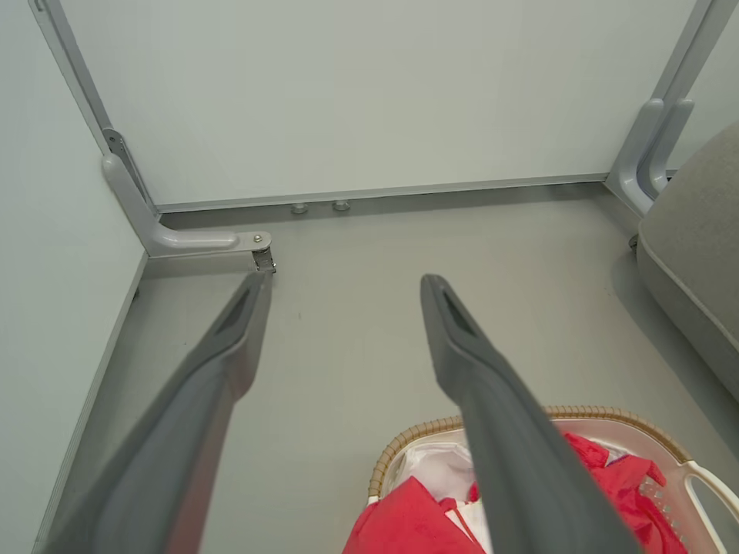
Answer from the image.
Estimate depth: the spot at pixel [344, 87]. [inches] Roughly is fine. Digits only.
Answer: 24
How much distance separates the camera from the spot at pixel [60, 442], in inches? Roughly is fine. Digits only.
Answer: 15
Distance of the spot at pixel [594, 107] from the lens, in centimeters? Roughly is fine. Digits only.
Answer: 71
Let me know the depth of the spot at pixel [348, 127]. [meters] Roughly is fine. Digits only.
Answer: 0.65
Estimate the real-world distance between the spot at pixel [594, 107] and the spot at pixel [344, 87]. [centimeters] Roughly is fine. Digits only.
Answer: 46
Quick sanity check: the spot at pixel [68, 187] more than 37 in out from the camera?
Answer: No
